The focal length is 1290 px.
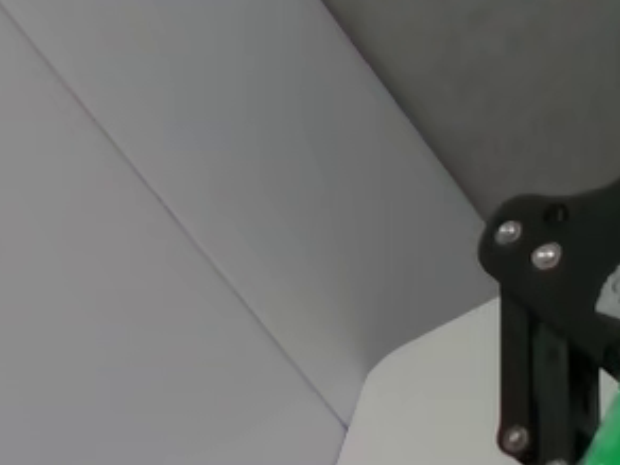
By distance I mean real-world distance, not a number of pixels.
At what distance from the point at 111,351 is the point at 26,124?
4.60 inches

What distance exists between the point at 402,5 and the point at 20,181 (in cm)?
39.5

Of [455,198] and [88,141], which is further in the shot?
[455,198]

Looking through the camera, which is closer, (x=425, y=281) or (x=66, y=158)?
(x=66, y=158)

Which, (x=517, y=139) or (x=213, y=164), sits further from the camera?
(x=517, y=139)

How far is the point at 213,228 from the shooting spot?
70.8 centimetres

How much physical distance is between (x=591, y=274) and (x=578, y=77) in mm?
830

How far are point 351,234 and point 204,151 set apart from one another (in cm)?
14.4

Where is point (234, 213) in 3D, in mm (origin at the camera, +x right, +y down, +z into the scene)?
(-43, -11, 731)

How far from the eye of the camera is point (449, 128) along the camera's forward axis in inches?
37.95

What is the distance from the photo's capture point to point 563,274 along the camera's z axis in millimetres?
117

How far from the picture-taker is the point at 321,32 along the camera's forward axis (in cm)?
90.7

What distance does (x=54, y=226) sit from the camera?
1.987ft

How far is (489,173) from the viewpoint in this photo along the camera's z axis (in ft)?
3.211

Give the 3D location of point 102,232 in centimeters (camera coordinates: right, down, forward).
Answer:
(-10.2, 0.0, 63.3)

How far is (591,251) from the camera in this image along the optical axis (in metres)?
0.117

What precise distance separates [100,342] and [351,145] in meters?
0.324

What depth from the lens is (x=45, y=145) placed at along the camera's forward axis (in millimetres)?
620

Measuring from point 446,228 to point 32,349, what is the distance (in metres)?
0.456

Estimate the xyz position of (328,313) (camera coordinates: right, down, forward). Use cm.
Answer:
(1.1, 4.8, 77.4)

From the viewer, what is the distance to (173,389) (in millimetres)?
634
